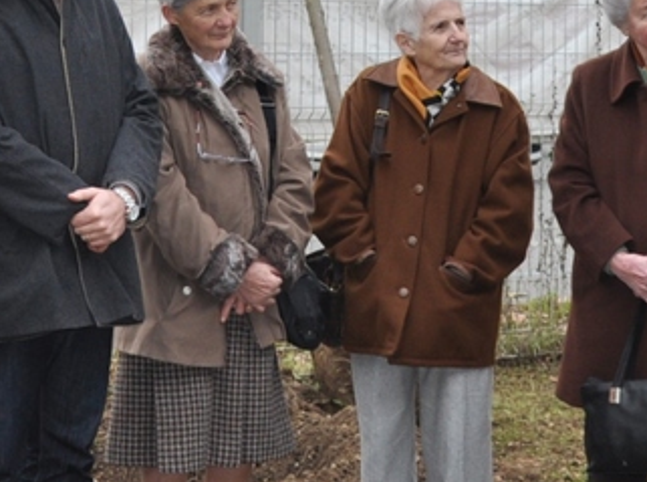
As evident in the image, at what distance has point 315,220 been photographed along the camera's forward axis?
5.61 metres

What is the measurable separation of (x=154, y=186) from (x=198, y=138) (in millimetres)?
452

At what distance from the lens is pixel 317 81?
830 centimetres

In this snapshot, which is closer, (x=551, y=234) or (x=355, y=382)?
(x=355, y=382)

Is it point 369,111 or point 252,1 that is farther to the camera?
point 252,1

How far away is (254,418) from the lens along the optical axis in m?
5.43

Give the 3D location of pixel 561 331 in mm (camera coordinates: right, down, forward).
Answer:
(1202, 461, 8776)

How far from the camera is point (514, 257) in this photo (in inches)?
218

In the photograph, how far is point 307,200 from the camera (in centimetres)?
559

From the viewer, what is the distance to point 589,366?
5336mm

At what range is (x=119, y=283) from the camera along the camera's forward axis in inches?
194

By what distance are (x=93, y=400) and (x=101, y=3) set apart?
1137 millimetres

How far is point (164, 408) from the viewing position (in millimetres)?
5324

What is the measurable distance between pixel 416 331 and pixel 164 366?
0.78m

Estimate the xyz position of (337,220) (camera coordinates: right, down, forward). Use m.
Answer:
(0.05, -0.06, 5.55)

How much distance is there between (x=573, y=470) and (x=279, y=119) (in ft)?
6.93

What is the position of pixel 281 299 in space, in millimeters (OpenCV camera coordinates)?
(-129, 179, 5430)

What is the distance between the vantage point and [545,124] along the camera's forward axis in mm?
8836

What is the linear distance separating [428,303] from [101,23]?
4.35ft

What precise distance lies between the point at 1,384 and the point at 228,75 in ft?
4.16

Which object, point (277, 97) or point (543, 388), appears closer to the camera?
point (277, 97)
